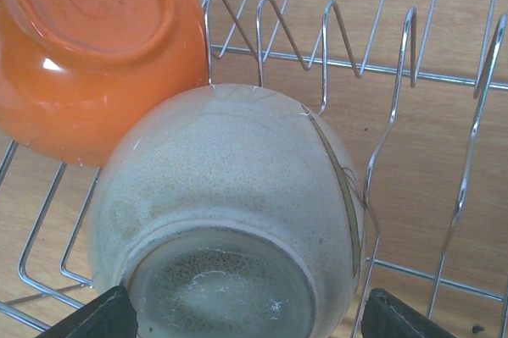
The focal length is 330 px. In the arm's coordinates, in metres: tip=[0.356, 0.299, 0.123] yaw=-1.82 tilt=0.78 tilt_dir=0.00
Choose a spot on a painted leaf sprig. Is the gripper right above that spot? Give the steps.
Painted leaf sprig: at (346, 189)
Going straight down, the gripper lands at: (249, 306)
Gap right in the picture ~ 0.030 m
Gap up in the picture ~ 0.036 m
Picture right, in the arm's axes = (cos(yaw), sin(yaw)) = (cos(-1.82), sin(-1.82)) = (-0.247, -0.969)
Picture up, in the arm's axes = (-sin(yaw), cos(yaw)) = (0.969, -0.247)
Move = gap right * picture right + gap up * picture up = 0.030 * (-0.247, -0.969) + 0.036 * (0.969, -0.247) = (0.027, -0.038) m
Goal = tip + move = (0.356, 0.299) + (0.027, -0.038) = (0.383, 0.261) m
Length of the move = sqrt(0.027**2 + (-0.038)**2) = 0.047 m
Lined up (within 0.02 m)? 0.047 >= 0.02, so no
